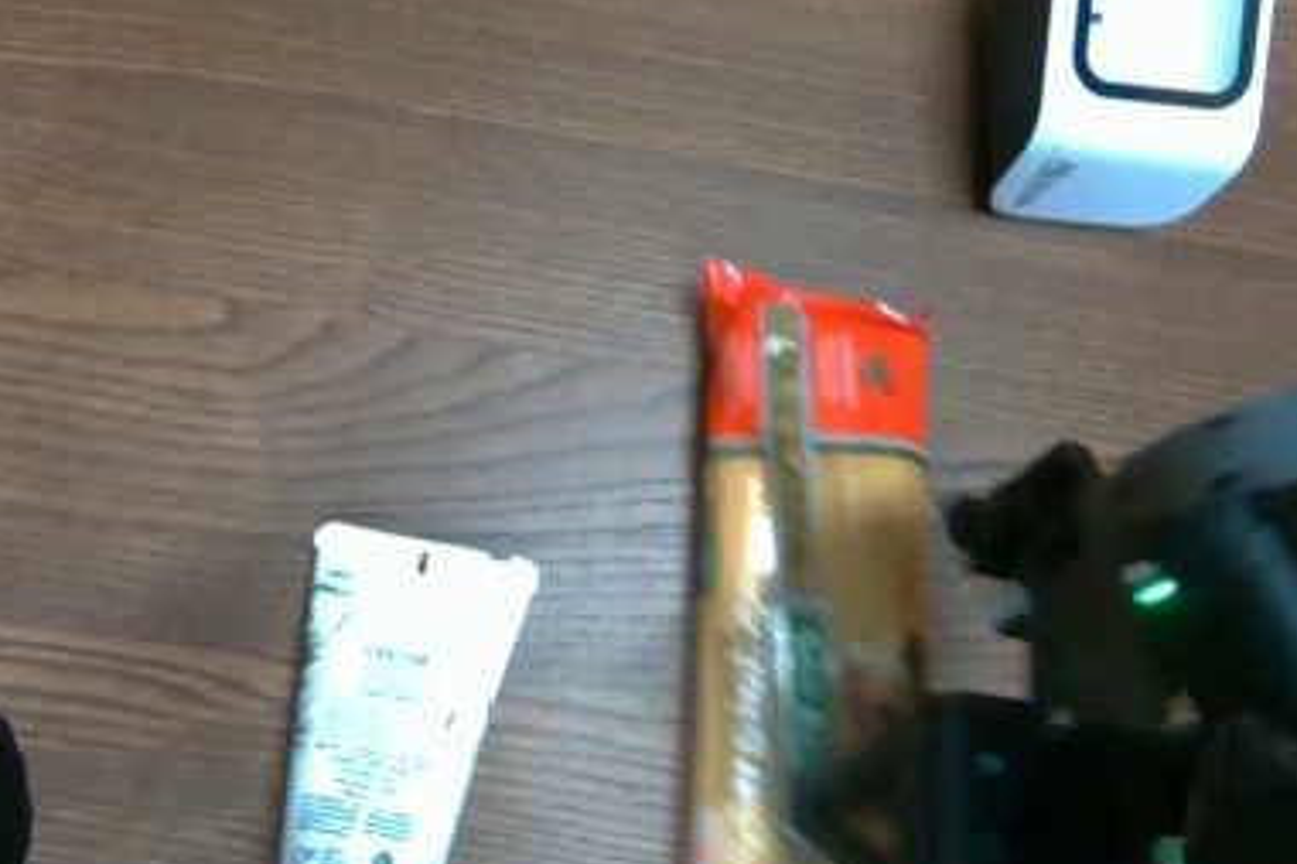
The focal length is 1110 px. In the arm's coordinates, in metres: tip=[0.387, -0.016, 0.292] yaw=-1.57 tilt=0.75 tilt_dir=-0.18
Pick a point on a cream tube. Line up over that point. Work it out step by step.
Cream tube: pixel (418, 609)
Going straight down, the gripper lands at: (450, 720)
Gap right in the image ~ -0.012 m
Gap up in the image ~ 0.035 m
Image right, in the arm's axes = (cos(yaw), sin(yaw)) = (cos(-1.57), sin(-1.57)) = (0.001, -1.000)
Image up, in the arm's axes = (-sin(yaw), cos(yaw)) = (1.000, 0.001)
Move = gap right * image right + gap up * image up = -0.012 * (0.001, -1.000) + 0.035 * (1.000, 0.001) = (0.035, 0.012) m
New position = tip + move = (0.387, -0.016) + (0.035, 0.012) = (0.422, -0.004) m
Length of the move = sqrt(0.035**2 + 0.012**2) = 0.037 m
Lined up to begin with (within 0.02 m)? 0.037 >= 0.02, so no
